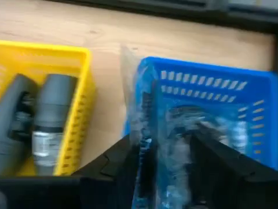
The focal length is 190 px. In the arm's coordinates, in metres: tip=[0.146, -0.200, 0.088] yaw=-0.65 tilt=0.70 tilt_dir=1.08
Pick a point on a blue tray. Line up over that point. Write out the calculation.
Blue tray: at (221, 75)
Where the gripper would land: (167, 152)
Error right in the picture ~ 0.052 m
Error up in the picture ~ 0.064 m
Picture right, in the arm's axes = (cos(yaw), sin(yaw)) = (cos(-0.65), sin(-0.65)) = (0.796, -0.605)
Picture up, in the arm's axes = (-sin(yaw), cos(yaw)) = (0.605, 0.796)
Move = error right * picture right + error up * picture up = 0.052 * (0.796, -0.605) + 0.064 * (0.605, 0.796) = (0.080, 0.019) m
Goal = tip + move = (0.146, -0.200) + (0.080, 0.019) = (0.226, -0.181) m
Distance to move = sqrt(0.080**2 + 0.019**2) = 0.082 m
Lined up to begin with (within 0.02 m)? 0.082 >= 0.02, so no
